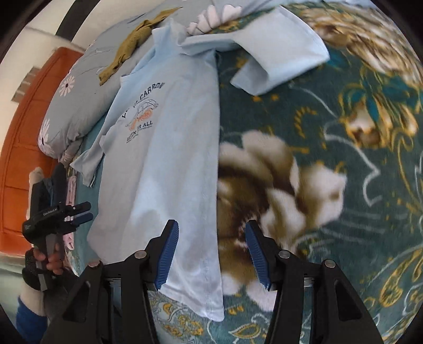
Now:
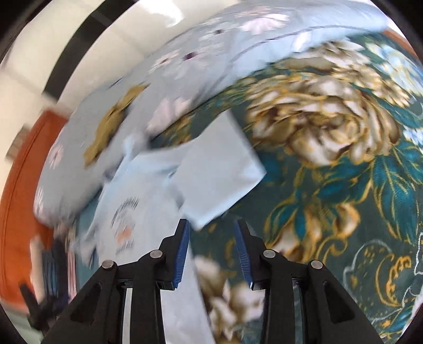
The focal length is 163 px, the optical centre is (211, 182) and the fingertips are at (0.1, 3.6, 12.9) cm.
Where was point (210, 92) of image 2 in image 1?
[262, 6]
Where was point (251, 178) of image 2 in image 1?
[319, 53]
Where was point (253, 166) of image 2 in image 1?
[319, 45]
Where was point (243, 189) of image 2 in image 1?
[312, 59]
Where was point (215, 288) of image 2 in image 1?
[277, 171]
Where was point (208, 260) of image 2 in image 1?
[268, 136]
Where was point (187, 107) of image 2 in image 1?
[236, 13]
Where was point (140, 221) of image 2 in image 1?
[166, 100]
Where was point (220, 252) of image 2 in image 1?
[285, 125]
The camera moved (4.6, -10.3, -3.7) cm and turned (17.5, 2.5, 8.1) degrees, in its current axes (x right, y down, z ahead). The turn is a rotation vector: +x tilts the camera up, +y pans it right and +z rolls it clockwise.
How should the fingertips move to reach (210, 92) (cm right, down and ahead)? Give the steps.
Match in image 1: (262, 6)
Lens distortion: too large to triangulate
Estimated depth: about 28.2 cm
Right of the camera: about -0.1 cm
Down from the camera: about -17.3 cm
From the fingertips = (right, down, depth) - fingertips = (-0.1, -17.3, 28.2) - (0.1, 3.6, 12.9) = (-0.2, -20.9, 15.3) cm
Between the fingers? no
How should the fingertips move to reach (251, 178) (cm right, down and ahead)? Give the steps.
Match in image 1: (319, 53)
Lens distortion: too large to triangulate
Estimated depth: about 17.4 cm
Right of the camera = (x - centre x) * depth / focal length = (251 - 211) * 17.4 / 163 = 4.3 cm
Down from the camera = (y - centre y) * depth / focal length = (178 - 182) * 17.4 / 163 = -0.4 cm
From the fingertips = (right, down, depth) - fingertips = (4.3, -0.4, 17.4) - (0.1, 3.6, 12.9) = (4.2, -4.0, 4.5) cm
Between the fingers? no
